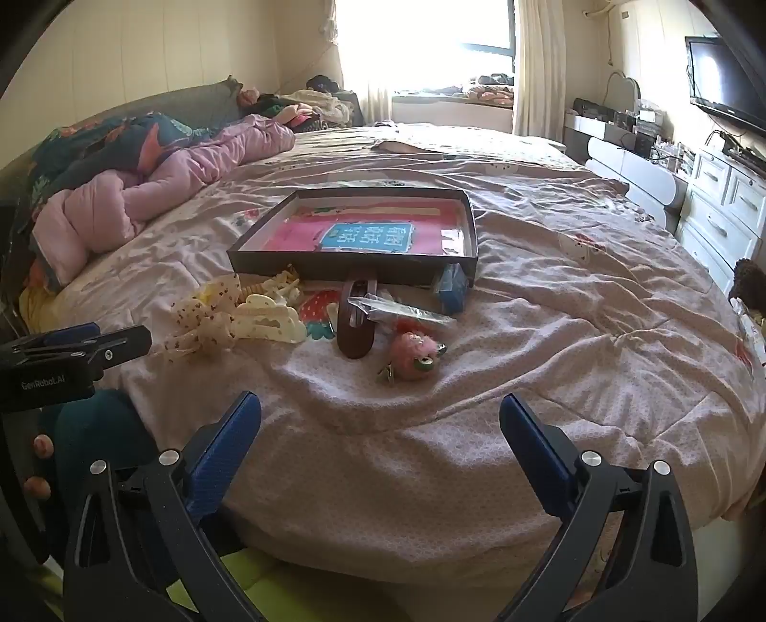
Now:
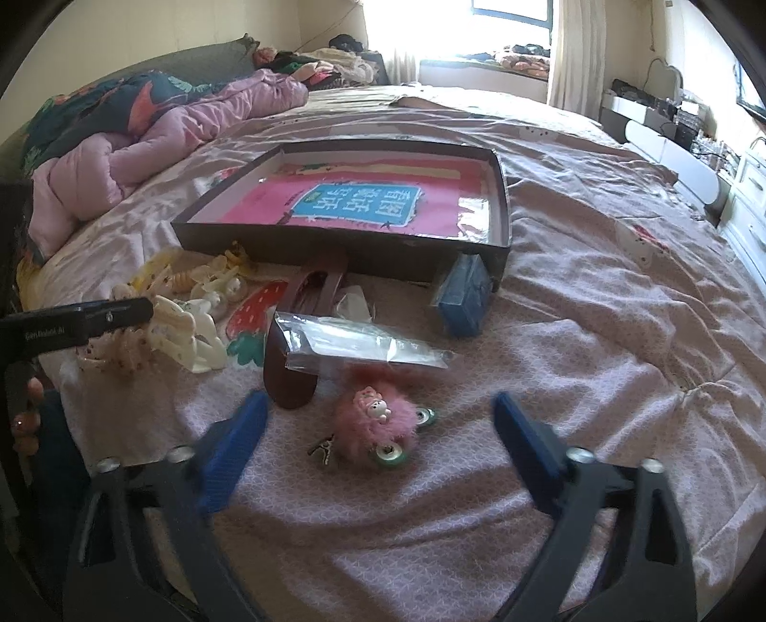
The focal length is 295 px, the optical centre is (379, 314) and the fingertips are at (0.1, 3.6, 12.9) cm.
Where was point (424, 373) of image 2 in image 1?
[436, 327]
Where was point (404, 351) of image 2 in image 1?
[424, 315]
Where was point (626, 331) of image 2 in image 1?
[561, 300]
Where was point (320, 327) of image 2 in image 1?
[378, 304]
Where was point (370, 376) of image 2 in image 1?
[408, 327]
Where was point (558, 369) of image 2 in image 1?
[515, 323]
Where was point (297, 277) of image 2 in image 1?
[346, 284]
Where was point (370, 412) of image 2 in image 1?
[414, 340]
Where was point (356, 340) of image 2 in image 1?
[398, 309]
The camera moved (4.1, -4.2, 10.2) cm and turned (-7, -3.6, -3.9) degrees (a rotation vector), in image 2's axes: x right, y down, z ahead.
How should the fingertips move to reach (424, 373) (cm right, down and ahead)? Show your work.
Same point in image 1: (436, 327)
Lens distortion: small
With the camera's turn undone = (436, 327) rotated by (7, 3.6, 3.9) degrees = (456, 295)
Disparity in y = 295 - 373 = -78 px
Pixels from centre = 295 - 314 = -19 px
Depth = (focal length * move down - pixels from centre * move ahead) / disparity = (295 * (-4.2) - (-19) * 10.2) / (-78) = (-1239 - (-193.8)) / (-78) = -1045.2 / (-78) = 13.4 cm
Right of the camera = (x - centre x) * depth / focal length = (424 - 379) * 13.4 / 295 = 2.0 cm
Down from the camera = (y - centre y) * depth / focal length = (373 - 314) * 13.4 / 295 = 2.7 cm
From the fingertips = (right, down, depth) - fingertips = (2.0, 2.7, 13.4) - (0.1, 3.6, 12.9) = (1.9, -0.9, 0.5) cm
Would closing now pinch that exact spot? maybe
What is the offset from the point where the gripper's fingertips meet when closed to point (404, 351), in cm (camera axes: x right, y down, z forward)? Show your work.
Same point in image 1: (424, 315)
Lens distortion: small
With the camera's turn undone = (424, 315) rotated by (7, 3.6, 3.9) degrees = (445, 282)
Disparity in y = 282 - 351 = -69 px
Pixels from centre = 282 - 314 = -32 px
Depth = (focal length * move down - pixels from centre * move ahead) / disparity = (295 * (-4.2) - (-32) * 10.2) / (-69) = (-1239 - (-326.4)) / (-69) = -912.6 / (-69) = 13.2 cm
Right of the camera = (x - centre x) * depth / focal length = (404 - 379) * 13.2 / 295 = 1.1 cm
Down from the camera = (y - centre y) * depth / focal length = (351 - 314) * 13.2 / 295 = 1.7 cm
From the fingertips = (right, down, depth) - fingertips = (1.1, 1.7, 13.2) - (0.1, 3.6, 12.9) = (1.0, -1.9, 0.3) cm
Would closing now pinch that exact spot? no
